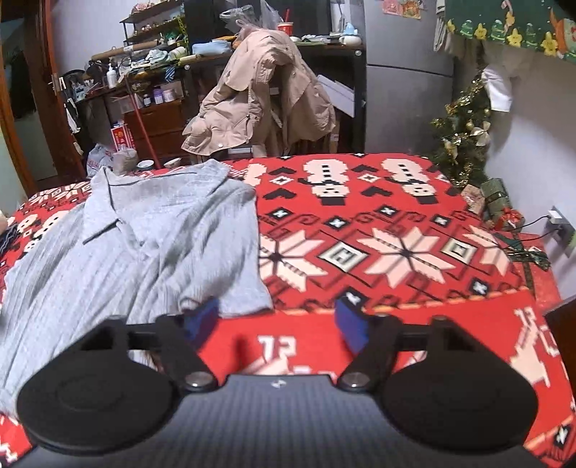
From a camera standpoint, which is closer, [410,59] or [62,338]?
[62,338]

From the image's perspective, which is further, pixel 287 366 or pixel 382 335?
pixel 287 366

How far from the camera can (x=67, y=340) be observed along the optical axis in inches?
7.23

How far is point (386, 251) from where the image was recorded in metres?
0.248

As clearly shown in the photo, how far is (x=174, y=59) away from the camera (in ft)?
4.426

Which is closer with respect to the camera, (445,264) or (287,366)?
(287,366)

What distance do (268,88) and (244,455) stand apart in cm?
92.1

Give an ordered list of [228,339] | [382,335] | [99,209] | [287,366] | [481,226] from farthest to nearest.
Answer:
[99,209]
[481,226]
[228,339]
[287,366]
[382,335]

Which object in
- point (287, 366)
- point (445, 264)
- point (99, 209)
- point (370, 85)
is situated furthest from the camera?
point (370, 85)

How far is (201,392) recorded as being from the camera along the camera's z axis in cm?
5.2

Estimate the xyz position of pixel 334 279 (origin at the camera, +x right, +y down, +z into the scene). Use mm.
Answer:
(50, 38, 229)

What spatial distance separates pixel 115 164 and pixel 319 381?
216.5 centimetres

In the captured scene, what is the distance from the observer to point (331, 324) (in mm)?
193

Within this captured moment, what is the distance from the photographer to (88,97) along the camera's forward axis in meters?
1.546

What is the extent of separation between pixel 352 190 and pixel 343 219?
70 millimetres

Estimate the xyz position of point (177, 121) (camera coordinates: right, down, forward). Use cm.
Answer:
(-65.6, -75.3, 156.1)

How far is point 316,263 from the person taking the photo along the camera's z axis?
0.811 ft

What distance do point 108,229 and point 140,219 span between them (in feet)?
0.180

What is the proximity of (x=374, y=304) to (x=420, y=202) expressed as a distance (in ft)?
0.593

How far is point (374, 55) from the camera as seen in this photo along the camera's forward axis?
105.1 centimetres

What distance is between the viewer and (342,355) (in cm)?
17.1

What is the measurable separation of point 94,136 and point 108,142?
0.178 meters

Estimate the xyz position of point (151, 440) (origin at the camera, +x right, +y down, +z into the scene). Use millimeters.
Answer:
(-24, 38, 35)
